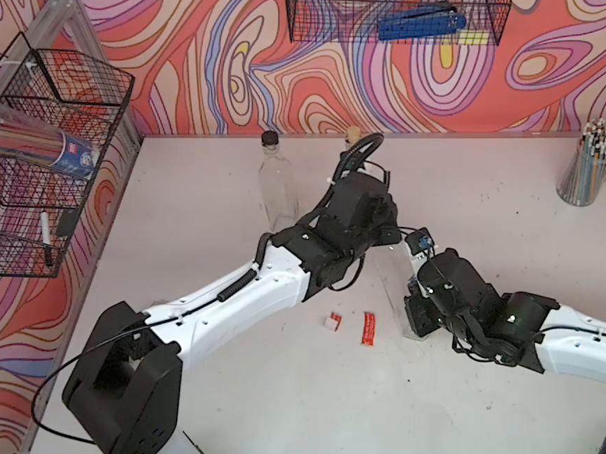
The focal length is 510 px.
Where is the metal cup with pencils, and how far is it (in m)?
(600, 144), 0.968 m
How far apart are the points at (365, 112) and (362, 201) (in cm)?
62.9
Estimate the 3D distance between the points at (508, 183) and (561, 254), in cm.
19.7
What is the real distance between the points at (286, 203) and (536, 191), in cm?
55.5
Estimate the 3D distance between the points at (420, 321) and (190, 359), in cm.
36.4
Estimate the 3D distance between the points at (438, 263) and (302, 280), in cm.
18.1
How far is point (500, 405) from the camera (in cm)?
83.9
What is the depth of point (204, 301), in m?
0.495
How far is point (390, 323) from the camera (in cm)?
91.5
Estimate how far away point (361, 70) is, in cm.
113.2
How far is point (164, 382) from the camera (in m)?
0.422
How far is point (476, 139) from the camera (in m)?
1.250
